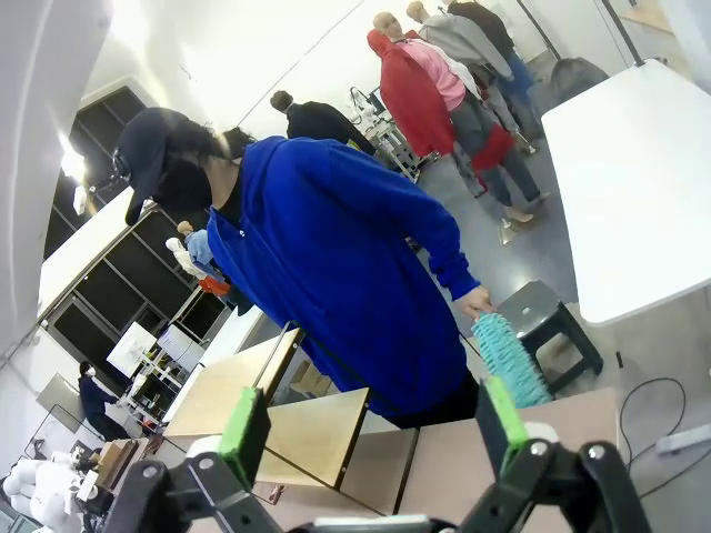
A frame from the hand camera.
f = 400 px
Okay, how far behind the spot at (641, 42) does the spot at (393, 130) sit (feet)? Around 11.5 feet, I think.
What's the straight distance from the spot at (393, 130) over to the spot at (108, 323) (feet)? I'd say 17.5 feet.
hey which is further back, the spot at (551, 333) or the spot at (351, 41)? The spot at (351, 41), I'd say.
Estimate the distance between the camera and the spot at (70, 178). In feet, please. It's roughly 16.7 feet from the lens.
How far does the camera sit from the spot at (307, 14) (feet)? The depth is 15.9 feet.
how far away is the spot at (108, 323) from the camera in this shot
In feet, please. It's roughly 18.7 feet from the lens.
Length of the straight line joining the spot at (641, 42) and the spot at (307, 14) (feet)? Roughly 15.6 feet.
